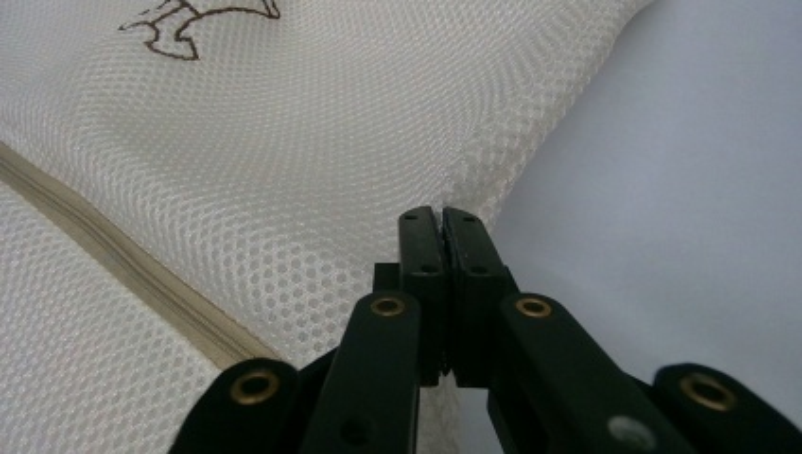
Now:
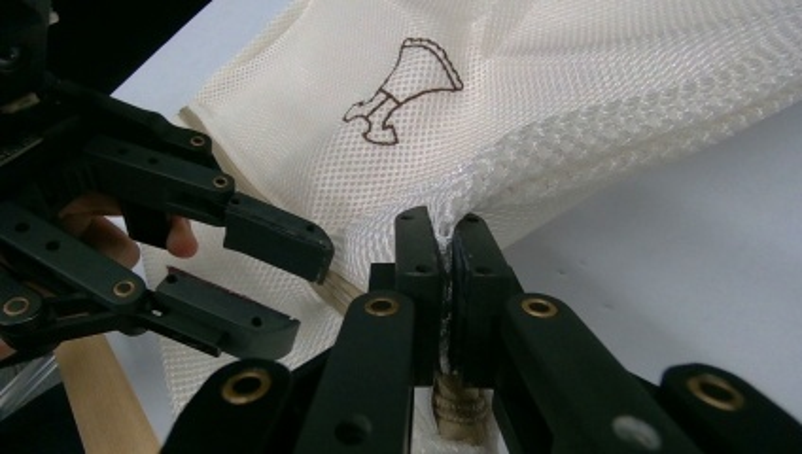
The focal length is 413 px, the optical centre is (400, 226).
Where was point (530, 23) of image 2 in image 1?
out of view
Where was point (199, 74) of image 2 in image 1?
out of view
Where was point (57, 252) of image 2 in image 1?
out of view
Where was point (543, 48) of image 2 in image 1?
out of view
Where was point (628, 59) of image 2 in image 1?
out of view
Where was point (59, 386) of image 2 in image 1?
out of view
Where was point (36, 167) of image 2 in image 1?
out of view
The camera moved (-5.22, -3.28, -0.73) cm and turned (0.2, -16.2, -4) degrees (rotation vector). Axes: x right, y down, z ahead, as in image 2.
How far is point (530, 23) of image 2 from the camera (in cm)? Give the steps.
In image 1: out of view, so can't triangulate
Estimated depth ≈ 22.8 cm
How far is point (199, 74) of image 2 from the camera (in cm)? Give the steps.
In image 1: out of view, so can't triangulate
Estimated depth ≈ 37.5 cm
